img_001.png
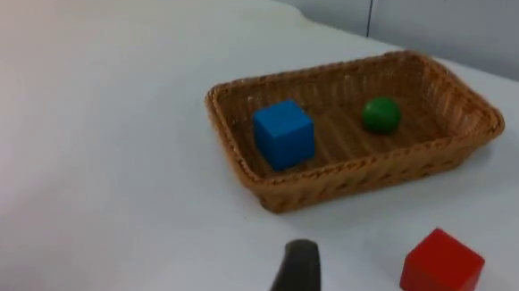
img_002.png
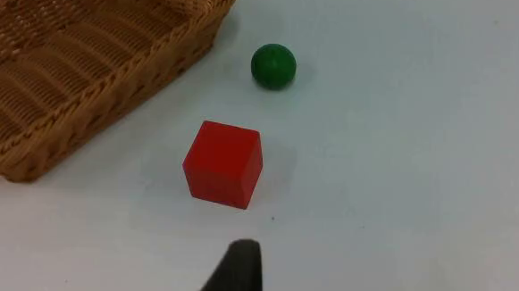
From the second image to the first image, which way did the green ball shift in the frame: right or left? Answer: Right.
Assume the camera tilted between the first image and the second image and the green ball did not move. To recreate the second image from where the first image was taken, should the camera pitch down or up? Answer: Down.
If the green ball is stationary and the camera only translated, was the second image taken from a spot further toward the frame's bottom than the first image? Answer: Yes.
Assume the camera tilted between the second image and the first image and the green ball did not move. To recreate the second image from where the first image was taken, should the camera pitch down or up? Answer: Down.
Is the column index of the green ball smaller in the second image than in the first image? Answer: Yes.
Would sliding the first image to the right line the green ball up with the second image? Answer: No.
